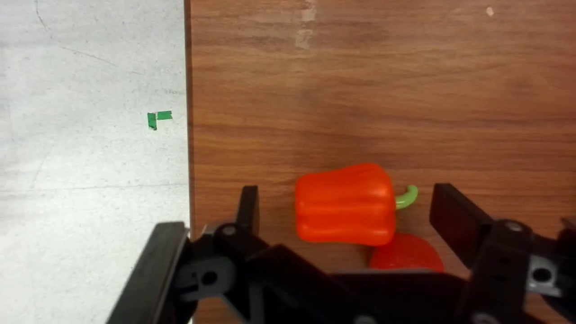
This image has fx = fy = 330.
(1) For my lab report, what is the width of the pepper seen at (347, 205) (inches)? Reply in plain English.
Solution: 1.8 inches wide.
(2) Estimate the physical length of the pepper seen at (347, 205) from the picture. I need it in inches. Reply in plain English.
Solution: Looks like 2.6 inches.
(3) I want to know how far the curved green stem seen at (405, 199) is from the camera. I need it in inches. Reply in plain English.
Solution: About 7.7 inches from the camera.
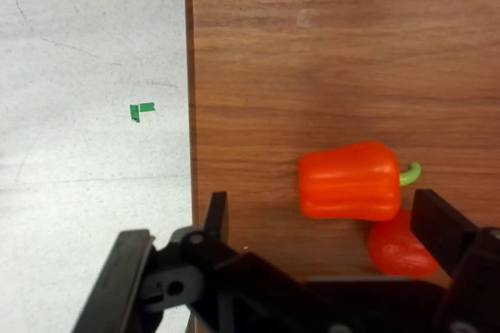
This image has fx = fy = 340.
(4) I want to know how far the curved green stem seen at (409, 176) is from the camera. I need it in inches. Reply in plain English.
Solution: About 7.9 inches from the camera.
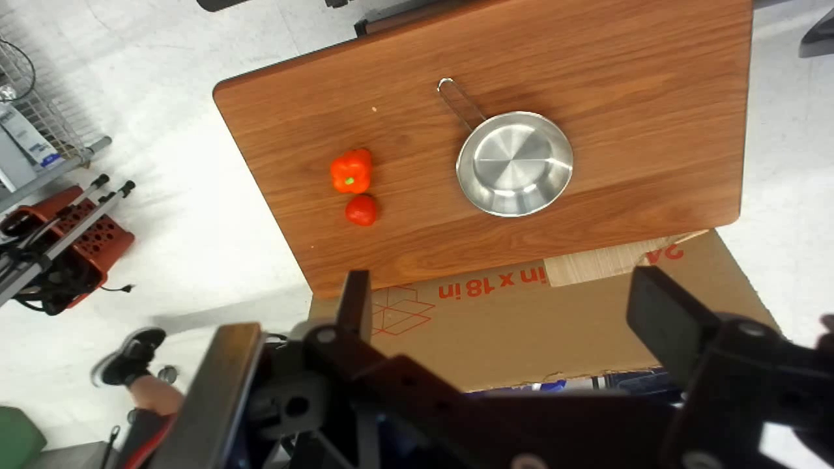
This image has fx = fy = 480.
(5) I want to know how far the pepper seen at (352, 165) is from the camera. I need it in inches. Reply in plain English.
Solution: About 21.5 inches from the camera.
